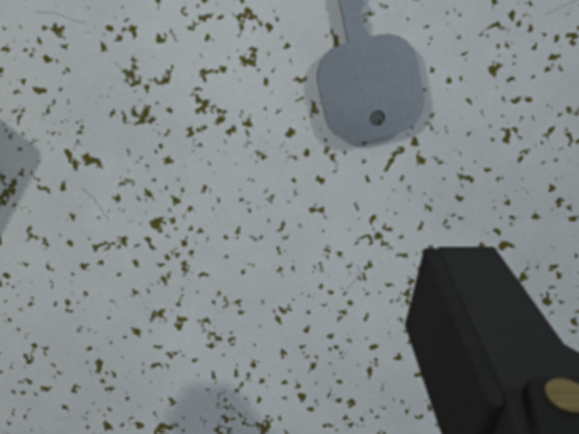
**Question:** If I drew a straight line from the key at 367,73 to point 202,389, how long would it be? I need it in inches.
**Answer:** 3.8 in.

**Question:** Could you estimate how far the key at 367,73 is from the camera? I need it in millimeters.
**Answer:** 173 mm.

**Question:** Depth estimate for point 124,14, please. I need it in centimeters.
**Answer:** 16.8 cm.

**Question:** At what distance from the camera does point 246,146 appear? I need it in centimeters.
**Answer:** 17.7 cm.

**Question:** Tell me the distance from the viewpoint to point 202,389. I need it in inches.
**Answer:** 7.4 in.

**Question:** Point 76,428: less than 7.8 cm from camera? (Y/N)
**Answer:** N.

